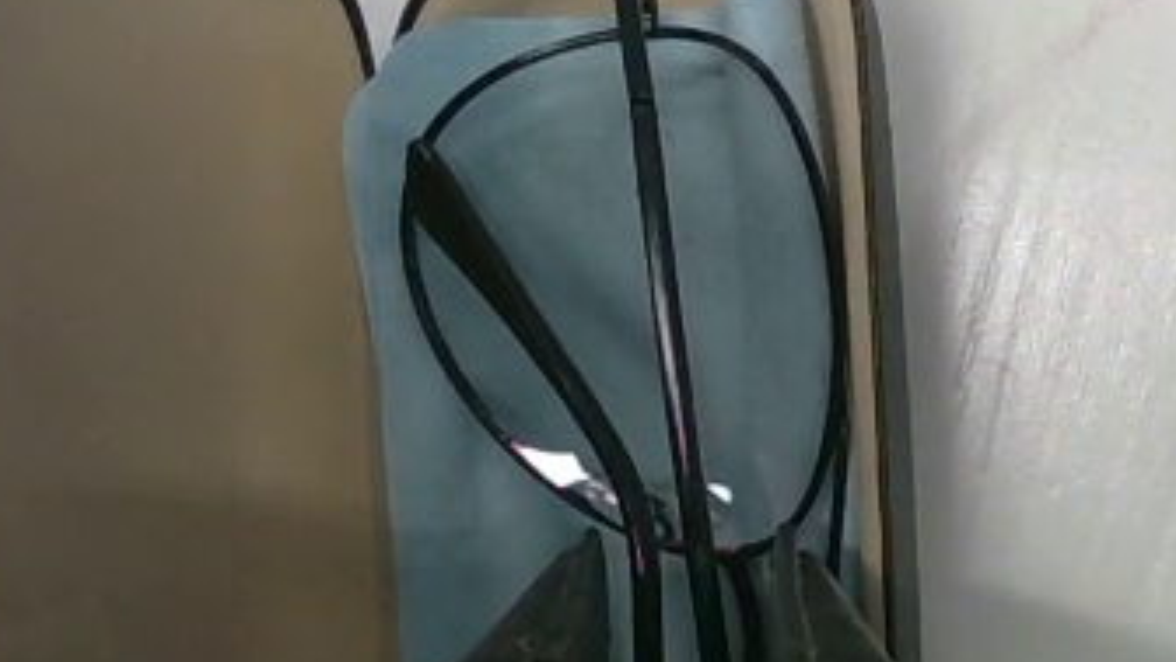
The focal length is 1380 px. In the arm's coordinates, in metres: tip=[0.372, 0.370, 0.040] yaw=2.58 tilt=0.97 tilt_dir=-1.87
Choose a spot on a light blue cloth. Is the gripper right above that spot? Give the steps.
Light blue cloth: pixel (544, 155)
Spot straight below the gripper: (688, 588)
Error right in the image ≈ -0.016 m
Error up in the image ≈ 0.049 m
Image right, in the arm's axes = (cos(yaw), sin(yaw)) = (cos(2.58), sin(2.58)) = (-0.846, 0.533)
Image up, in the arm's axes = (-sin(yaw), cos(yaw)) = (-0.533, -0.846)
Move = error right × image right + error up × image up = -0.016 × (-0.846, 0.533) + 0.049 × (-0.533, -0.846) = (-0.013, -0.050) m
Goal = tip + move = (0.372, 0.370) + (-0.013, -0.050) = (0.359, 0.320) m
Length of the move = √((-0.013)² + (-0.050)²) = 0.052 m
Lined up (within 0.02 m)? 0.052 ≥ 0.02, so no
